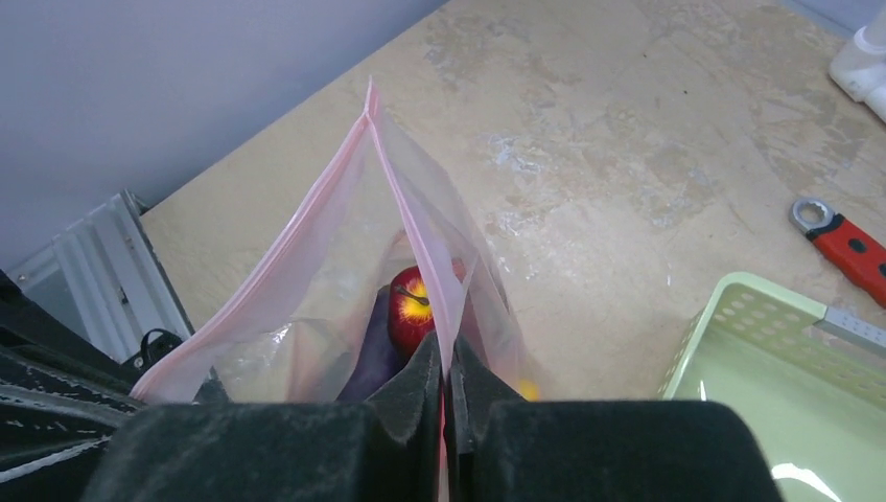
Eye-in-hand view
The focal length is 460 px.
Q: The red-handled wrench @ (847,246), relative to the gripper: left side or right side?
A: right
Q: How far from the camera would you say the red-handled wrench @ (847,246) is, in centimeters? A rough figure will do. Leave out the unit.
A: 37
